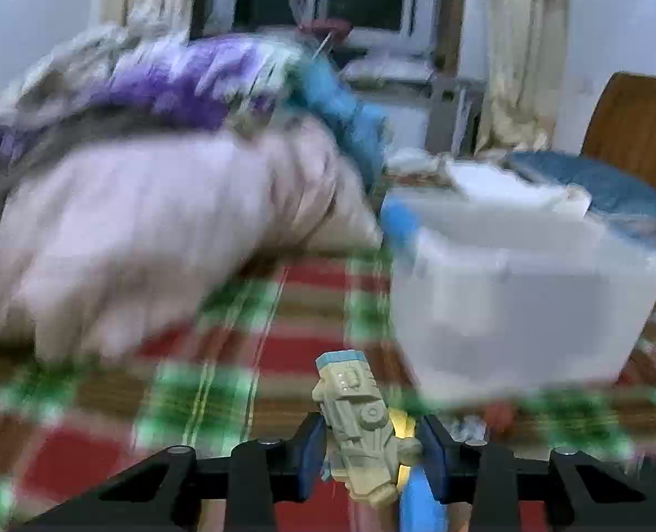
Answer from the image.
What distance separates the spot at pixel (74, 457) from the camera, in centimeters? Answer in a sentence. The camera sees the spot at pixel (74, 457) at a depth of 24.7 centimeters.
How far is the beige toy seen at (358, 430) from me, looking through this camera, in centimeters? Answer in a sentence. The depth of the beige toy seen at (358, 430) is 13.0 centimeters.
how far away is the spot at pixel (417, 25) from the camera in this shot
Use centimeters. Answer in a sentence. The camera is separated from the spot at pixel (417, 25) by 240.7 centimeters.
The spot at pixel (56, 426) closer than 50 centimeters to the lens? yes
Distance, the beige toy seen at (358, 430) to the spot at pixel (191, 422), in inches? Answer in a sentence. Going straight from the beige toy seen at (358, 430) to the spot at pixel (191, 422) covers 8.5 inches.
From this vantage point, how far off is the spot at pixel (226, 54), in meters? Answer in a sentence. From the lens, the spot at pixel (226, 54) is about 0.505 meters away.
